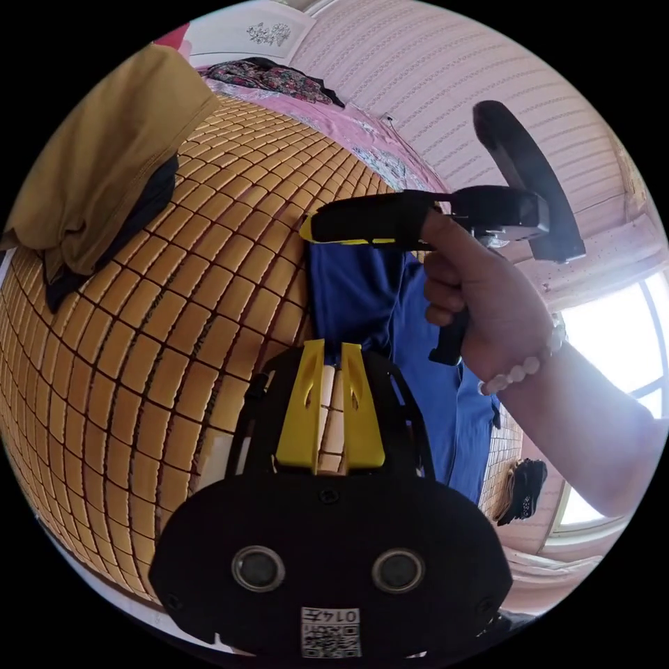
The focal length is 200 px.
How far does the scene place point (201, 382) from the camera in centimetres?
12.8

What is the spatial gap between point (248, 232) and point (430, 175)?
1277mm

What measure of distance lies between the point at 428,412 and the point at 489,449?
37.9 centimetres

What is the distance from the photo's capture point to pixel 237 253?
0.17m

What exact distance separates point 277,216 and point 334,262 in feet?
0.30

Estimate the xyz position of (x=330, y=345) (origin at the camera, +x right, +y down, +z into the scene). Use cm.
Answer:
(-0.8, 0.5, 20.3)

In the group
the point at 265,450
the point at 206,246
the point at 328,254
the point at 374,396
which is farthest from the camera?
the point at 328,254

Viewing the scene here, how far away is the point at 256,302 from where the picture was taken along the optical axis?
0.17 metres

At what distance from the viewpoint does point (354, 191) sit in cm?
31.1

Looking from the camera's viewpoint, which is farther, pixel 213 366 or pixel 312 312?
pixel 312 312

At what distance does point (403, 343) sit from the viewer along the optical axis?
27.0 cm

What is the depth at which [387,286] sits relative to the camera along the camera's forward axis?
0.27 meters

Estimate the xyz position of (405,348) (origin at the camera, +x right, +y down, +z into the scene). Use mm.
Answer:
(96, 11, 270)

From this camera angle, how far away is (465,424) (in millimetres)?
337

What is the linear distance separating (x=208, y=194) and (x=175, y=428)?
237 mm

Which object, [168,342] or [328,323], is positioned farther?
[328,323]

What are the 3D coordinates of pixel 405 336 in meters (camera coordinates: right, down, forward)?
(0.098, -0.006, 0.275)

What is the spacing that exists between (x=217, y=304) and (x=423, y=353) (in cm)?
28.6

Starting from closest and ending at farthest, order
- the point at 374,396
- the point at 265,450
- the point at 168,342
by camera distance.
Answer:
the point at 265,450, the point at 374,396, the point at 168,342

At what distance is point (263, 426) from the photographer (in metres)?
0.07

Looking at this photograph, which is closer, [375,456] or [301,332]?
[375,456]

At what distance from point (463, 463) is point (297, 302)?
43.7 cm

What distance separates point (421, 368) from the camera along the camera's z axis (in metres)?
0.28
